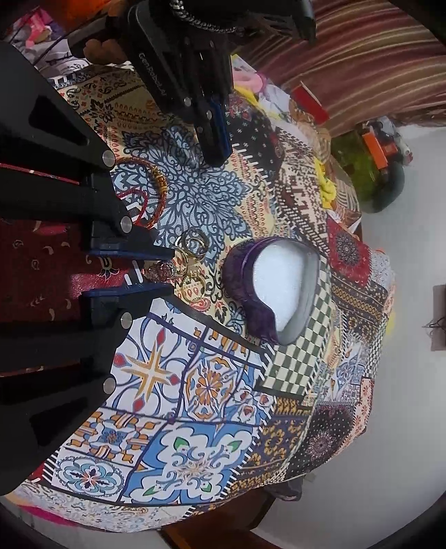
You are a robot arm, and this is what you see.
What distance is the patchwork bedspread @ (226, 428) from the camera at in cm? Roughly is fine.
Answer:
Roughly 17 centimeters from the viewpoint.
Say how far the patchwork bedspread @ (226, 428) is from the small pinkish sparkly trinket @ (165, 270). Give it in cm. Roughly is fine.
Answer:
Close to 17 centimeters.
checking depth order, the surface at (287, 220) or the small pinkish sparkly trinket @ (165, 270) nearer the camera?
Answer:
Should be the small pinkish sparkly trinket @ (165, 270).
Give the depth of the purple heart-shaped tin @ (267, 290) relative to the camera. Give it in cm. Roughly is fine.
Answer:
Maybe 18 centimeters.
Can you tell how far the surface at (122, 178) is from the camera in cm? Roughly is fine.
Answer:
About 13 centimeters from the camera.
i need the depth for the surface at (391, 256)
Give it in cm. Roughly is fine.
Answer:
I'd say 117 centimeters.
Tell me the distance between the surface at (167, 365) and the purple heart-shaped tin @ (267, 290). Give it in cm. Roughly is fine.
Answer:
The distance is about 10 centimeters.
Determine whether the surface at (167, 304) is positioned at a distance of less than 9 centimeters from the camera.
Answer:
no
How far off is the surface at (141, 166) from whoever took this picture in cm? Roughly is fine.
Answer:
Maybe 13 centimeters.
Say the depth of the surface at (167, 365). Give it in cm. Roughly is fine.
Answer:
It's roughly 13 centimeters from the lens.
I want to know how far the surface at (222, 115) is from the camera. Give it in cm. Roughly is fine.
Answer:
It's 14 centimeters away.
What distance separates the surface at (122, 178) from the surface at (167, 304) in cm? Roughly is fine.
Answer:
They're about 9 centimeters apart.
